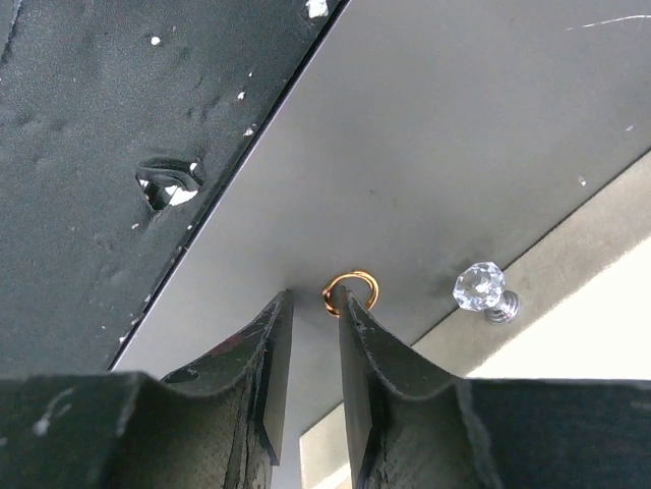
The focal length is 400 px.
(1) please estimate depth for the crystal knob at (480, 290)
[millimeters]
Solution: Around 136 millimeters.
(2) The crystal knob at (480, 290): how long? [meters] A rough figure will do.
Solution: Around 0.02 meters.
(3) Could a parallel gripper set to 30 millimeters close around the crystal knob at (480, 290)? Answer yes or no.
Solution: Yes.
